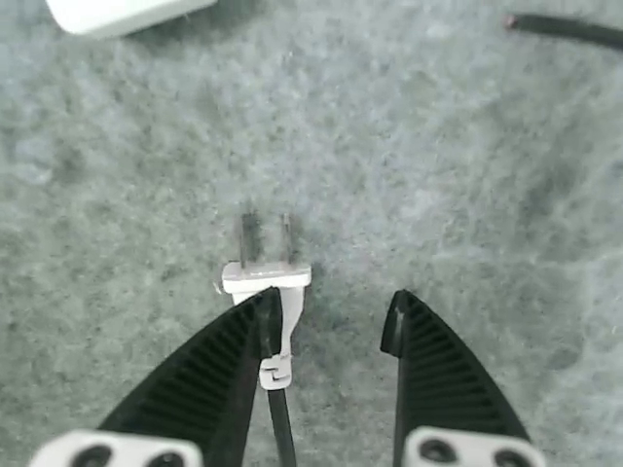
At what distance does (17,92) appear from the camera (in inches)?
4.53

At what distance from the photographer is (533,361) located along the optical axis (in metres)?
0.164

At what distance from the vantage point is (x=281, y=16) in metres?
0.111

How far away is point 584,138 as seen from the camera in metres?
0.128

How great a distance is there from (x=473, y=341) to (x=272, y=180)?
0.093m

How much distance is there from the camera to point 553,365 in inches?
6.52

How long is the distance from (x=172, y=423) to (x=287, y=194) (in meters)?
0.069

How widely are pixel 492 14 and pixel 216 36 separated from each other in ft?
0.230

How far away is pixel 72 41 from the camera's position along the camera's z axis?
111 millimetres

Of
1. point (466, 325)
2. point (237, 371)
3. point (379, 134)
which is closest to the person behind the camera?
point (237, 371)

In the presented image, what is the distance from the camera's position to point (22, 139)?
120 mm

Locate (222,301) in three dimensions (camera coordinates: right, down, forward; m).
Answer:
(-0.028, 0.023, 0.145)

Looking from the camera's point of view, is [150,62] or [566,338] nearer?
[150,62]

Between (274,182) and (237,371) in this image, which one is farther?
(274,182)

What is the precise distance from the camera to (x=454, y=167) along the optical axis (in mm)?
130

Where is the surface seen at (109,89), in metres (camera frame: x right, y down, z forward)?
(-0.052, -0.037, 0.116)

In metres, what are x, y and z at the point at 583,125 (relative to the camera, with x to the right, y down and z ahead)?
(0.078, -0.030, 0.126)

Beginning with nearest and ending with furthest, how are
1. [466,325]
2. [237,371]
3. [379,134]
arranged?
[237,371], [379,134], [466,325]

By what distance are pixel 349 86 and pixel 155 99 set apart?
0.170ft

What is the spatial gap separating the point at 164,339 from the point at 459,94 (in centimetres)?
12.0

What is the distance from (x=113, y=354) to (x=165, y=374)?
68mm

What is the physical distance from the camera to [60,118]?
4.66 inches
